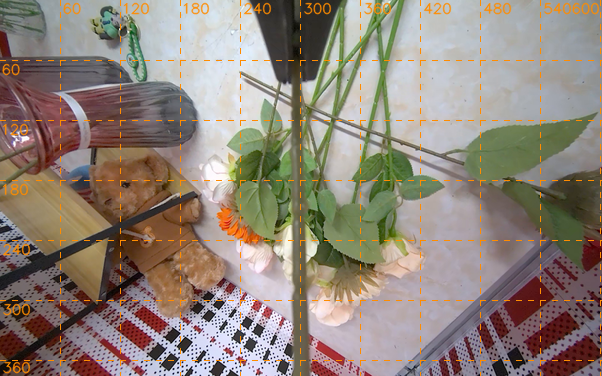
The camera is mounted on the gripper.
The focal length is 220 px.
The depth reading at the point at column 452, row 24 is 0.245 meters.
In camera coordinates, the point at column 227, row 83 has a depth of 0.358 meters.
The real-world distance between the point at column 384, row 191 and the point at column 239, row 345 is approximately 0.418 meters.
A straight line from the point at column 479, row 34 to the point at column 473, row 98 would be 0.062 meters long.
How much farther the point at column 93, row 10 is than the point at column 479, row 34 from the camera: 0.163 meters.
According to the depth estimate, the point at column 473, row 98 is 0.259 meters from the camera.
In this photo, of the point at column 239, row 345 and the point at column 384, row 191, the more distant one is the point at column 239, row 345.
